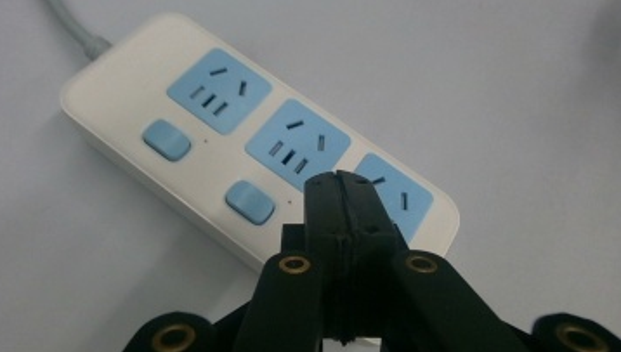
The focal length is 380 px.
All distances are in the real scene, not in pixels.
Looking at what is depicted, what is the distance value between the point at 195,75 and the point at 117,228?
0.07m

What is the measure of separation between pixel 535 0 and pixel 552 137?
114 millimetres

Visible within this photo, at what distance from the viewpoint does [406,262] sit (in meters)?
0.07

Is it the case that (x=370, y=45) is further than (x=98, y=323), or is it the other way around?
(x=370, y=45)

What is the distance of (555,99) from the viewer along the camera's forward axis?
238mm

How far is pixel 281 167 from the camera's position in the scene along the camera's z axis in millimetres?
154

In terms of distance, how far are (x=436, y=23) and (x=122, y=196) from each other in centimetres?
21.3

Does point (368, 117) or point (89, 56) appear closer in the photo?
point (89, 56)

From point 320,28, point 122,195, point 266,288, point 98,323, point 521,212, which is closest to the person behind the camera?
point 266,288

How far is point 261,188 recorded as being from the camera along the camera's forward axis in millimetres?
150

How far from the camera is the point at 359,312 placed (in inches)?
3.16

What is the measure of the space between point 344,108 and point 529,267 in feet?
0.41

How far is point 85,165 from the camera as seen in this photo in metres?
0.17

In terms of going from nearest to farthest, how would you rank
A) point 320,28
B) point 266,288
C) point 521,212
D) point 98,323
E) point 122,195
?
point 266,288, point 98,323, point 122,195, point 521,212, point 320,28

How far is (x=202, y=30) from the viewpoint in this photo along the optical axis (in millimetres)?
174

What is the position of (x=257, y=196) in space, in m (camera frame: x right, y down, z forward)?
(-0.021, 0.008, 0.147)

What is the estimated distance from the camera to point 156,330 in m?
0.06

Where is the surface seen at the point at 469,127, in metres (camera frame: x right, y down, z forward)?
(0.090, -0.028, 0.217)

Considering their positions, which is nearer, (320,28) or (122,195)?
(122,195)

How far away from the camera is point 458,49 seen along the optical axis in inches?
9.46

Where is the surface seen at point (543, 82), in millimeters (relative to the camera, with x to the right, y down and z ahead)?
(148, -59, 242)

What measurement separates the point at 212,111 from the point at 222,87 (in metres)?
0.01

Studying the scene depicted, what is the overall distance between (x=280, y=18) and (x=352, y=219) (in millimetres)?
176
